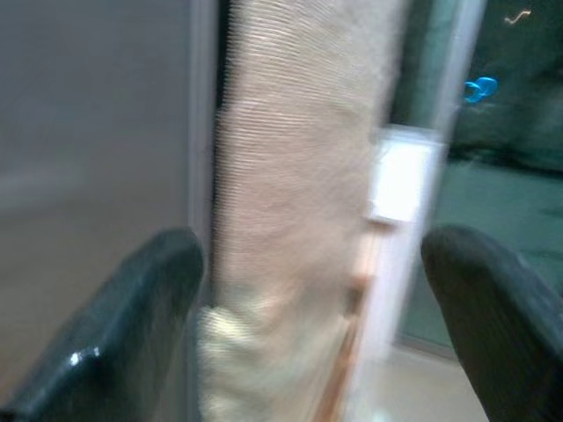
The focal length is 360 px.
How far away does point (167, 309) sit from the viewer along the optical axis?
7.7cm

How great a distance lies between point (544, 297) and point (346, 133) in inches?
7.49

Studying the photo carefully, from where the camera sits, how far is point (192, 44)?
154mm

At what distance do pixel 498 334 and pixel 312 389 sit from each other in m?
0.28

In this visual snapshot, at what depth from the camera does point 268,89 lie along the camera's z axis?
16.0 centimetres

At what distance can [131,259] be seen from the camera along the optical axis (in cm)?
7.4

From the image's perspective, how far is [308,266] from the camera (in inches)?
9.04

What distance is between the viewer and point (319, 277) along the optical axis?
0.26 meters

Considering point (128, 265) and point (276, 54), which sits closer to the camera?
point (128, 265)

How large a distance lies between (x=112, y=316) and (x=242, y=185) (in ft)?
0.38

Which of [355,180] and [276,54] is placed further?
[355,180]

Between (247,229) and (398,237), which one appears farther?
(398,237)

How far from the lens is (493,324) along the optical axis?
6.8cm

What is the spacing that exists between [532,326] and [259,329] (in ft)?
0.52

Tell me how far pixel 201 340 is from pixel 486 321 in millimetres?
165

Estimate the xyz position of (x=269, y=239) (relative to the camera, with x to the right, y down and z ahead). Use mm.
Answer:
(-7, 15, 187)

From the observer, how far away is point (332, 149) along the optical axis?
222 mm

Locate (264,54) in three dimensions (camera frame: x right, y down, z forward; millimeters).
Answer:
(-8, -68, 155)

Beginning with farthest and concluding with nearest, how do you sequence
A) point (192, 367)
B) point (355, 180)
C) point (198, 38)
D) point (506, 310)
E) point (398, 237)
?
point (398, 237)
point (355, 180)
point (192, 367)
point (198, 38)
point (506, 310)

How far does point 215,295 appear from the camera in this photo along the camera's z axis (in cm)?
19.1

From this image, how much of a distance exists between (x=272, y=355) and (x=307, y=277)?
5.2 centimetres

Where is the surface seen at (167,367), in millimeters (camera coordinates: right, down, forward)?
(-25, 34, 77)

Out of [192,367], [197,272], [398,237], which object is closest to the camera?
[197,272]
